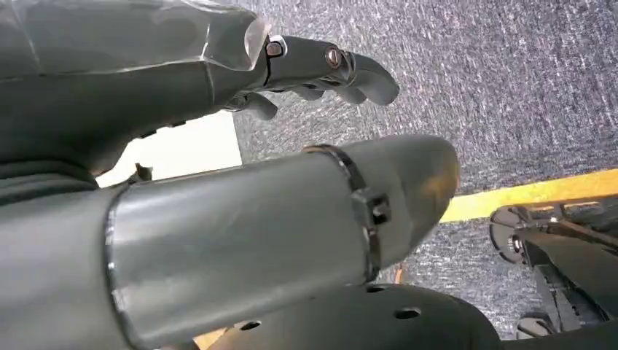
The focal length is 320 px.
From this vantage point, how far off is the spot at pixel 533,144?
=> Roughly 48.8 centimetres
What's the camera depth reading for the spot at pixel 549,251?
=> Roughly 29.4 centimetres
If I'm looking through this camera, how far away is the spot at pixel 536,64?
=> Roughly 47.1 centimetres
